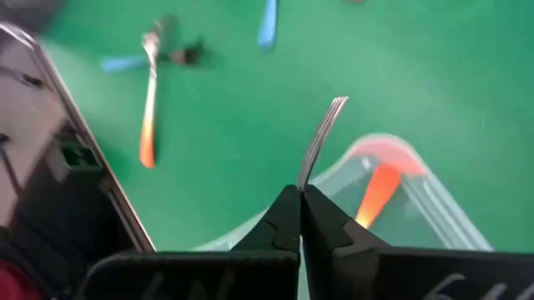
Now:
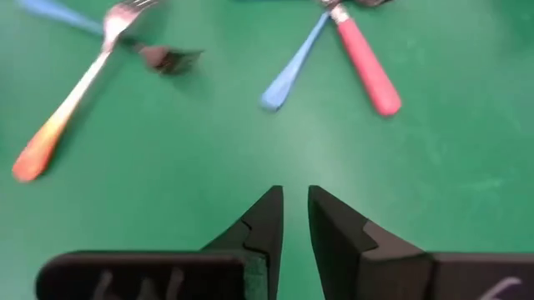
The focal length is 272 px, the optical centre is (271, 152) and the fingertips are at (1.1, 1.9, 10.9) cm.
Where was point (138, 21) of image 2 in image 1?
[164, 37]
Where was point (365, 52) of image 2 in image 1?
out of view
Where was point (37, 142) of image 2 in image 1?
[144, 141]
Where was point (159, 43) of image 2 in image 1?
[179, 45]
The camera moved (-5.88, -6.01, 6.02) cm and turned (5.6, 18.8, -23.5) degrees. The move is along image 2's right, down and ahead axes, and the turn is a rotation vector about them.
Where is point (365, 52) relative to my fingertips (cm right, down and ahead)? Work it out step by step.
Same point in image 1: out of view, so can't triangulate
Estimated depth ≈ 24.1 cm
Right of the camera = (x − centre x) × depth ÷ focal length = (365 − 271) × 24.1 ÷ 272 = 8.3 cm
Down from the camera = (y − centre y) × depth ÷ focal length = (52 − 152) × 24.1 ÷ 272 = -8.9 cm
From the fingertips = (right, down, depth) − fingertips = (8.3, -8.9, 24.1) − (1.1, 1.9, 10.9) = (7.2, -10.8, 13.2) cm
If I closed now, would that point be between the fingertips? no
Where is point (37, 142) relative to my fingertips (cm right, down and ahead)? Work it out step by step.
Same point in image 1: (144, 141)
Lens distortion: small
Without the rotation = (144, 141) rotated by (-5.6, -18.8, 23.5) degrees = (30, 85)
Shift in y = 85 − 142 = -57 px
Pixels from centre = 85 − 152 = -67 px
Depth = (focal length × move down − pixels from centre × move ahead) ÷ shift = (272 × (-6.01) − (-67) × 6.02) ÷ (-57) = (-1634.72 − (-403.34)) ÷ (-57) = -1231.38 ÷ (-57) = 21.6 cm
Right of the camera ≈ -18.8 cm
Down from the camera ≈ -0.8 cm
From the fingertips = (right, down, depth) − fingertips = (-18.8, -0.8, 21.6) − (1.1, 1.9, 10.9) = (-19.9, -2.7, 10.7) cm
If I closed now, would that point be between the fingertips? no
